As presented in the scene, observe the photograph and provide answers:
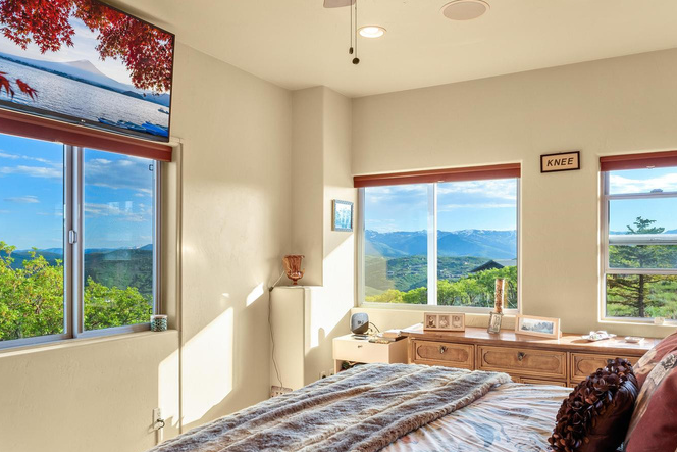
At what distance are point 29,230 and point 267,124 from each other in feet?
6.49

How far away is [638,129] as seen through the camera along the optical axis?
360 centimetres

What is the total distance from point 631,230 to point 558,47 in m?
1.39

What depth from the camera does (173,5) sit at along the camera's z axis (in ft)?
10.1

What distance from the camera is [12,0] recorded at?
2.61 m

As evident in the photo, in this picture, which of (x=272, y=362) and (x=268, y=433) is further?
(x=272, y=362)

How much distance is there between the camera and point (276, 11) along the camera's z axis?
3.13 m

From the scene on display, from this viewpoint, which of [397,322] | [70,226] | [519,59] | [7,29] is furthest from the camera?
[397,322]

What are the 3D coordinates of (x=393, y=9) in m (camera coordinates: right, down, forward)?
(0.32, -1.23, 3.08)

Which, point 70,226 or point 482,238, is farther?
point 482,238

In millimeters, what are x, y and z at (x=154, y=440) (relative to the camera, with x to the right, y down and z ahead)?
(-1141, 1339, 3341)

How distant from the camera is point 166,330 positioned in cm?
353

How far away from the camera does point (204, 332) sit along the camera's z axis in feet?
12.2

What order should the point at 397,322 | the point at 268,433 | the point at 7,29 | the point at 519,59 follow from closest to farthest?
1. the point at 268,433
2. the point at 7,29
3. the point at 519,59
4. the point at 397,322

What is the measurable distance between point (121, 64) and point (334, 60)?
4.78 ft

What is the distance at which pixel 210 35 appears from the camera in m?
3.49

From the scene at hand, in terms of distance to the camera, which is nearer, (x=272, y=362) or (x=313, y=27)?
(x=313, y=27)

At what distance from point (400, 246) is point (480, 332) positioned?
1.13 m

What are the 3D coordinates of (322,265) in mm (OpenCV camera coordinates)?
(-122, 334, 4415)

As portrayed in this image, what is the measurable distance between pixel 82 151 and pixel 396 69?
2.25 meters

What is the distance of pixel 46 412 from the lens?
2.78 m

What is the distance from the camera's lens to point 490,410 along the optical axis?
201cm

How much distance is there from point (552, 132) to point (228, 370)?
2.97 metres
